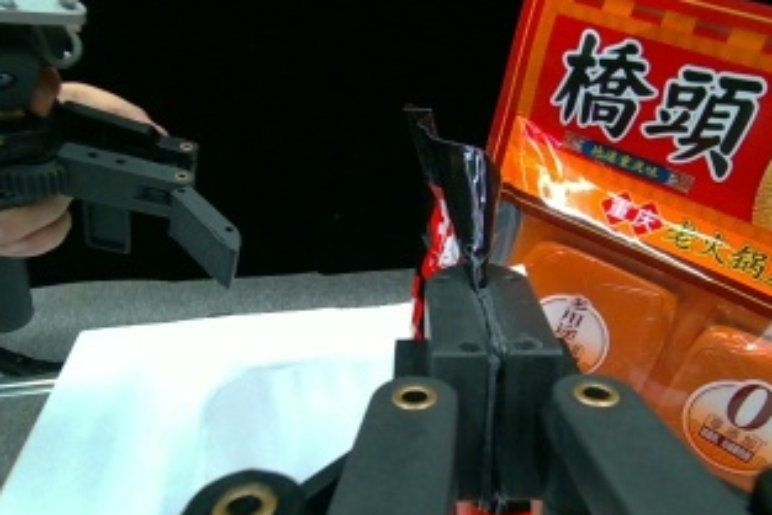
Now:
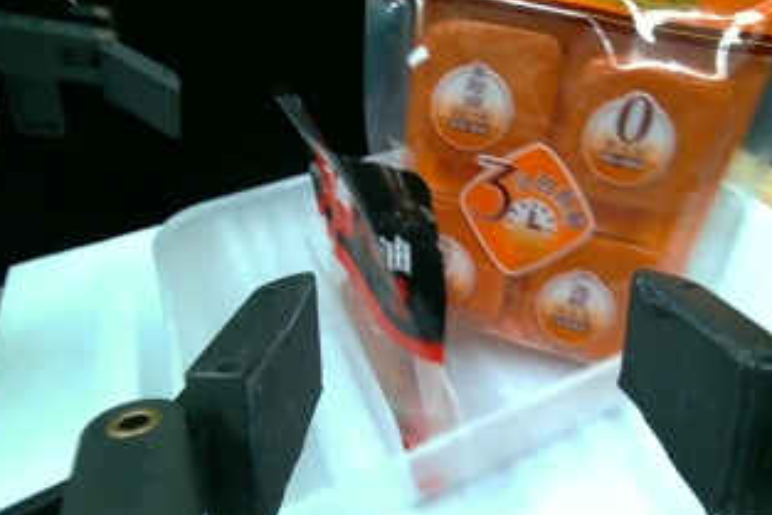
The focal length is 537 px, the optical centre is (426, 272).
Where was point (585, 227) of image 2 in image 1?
hidden
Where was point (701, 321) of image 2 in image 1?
on the gripper
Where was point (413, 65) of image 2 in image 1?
[508, 278]
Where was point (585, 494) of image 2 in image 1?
out of view
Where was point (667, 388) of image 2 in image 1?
on the gripper
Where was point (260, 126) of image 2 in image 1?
[350, 182]
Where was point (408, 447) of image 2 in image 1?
out of view
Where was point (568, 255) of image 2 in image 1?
out of view
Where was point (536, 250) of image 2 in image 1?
hidden
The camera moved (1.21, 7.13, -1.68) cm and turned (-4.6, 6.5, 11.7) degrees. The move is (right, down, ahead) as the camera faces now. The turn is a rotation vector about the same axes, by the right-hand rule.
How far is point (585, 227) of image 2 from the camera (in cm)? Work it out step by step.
Match in image 1: hidden, so can't triangulate
Estimated depth ≈ 23.8 cm
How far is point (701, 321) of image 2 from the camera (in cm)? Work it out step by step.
Match in image 1: it moves with the camera, so can't triangulate
Estimated depth ≈ 8.1 cm
